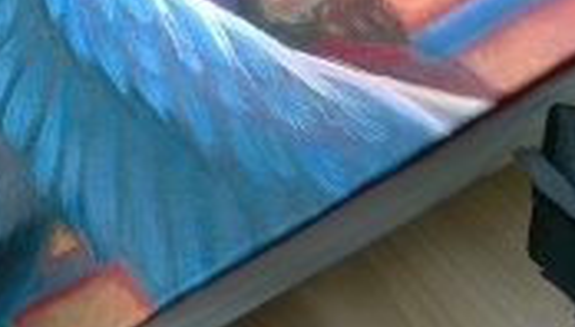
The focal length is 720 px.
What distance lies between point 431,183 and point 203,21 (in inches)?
1.58

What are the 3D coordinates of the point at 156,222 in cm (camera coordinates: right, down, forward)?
(-1.7, 0.8, 9.4)

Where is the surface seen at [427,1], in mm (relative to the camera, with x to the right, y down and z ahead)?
(19, -22, 100)

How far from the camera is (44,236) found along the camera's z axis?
0.281 ft

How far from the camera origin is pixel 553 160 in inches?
3.49

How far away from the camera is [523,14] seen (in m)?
0.096

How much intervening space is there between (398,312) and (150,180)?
81mm

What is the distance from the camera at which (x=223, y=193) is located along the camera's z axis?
0.094m

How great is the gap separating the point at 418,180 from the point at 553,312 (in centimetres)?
7.4

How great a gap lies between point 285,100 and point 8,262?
41 millimetres

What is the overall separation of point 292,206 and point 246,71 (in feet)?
0.071

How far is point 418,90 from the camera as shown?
3.74 inches

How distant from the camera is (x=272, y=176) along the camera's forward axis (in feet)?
0.309

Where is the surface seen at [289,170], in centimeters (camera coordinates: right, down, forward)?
(0.0, 0.1, 9.4)

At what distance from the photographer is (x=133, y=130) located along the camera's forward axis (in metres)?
0.100

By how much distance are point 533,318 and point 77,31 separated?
109 millimetres

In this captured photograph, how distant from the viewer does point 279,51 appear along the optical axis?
10.2 cm

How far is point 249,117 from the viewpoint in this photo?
0.322 feet
